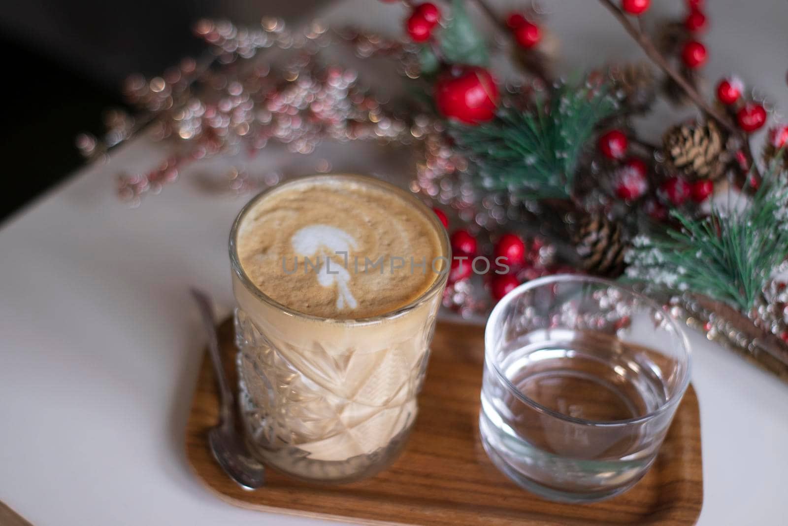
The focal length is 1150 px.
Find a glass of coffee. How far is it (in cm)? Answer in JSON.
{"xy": [333, 322], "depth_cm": 40.1}
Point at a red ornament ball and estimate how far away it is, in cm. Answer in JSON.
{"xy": [467, 94], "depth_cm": 53.0}
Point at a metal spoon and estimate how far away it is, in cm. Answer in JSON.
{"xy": [226, 427], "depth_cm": 46.5}
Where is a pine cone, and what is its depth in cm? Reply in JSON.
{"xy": [696, 150], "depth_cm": 50.6}
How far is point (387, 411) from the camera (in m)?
0.445
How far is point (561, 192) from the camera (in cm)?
52.4
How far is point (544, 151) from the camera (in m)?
0.524
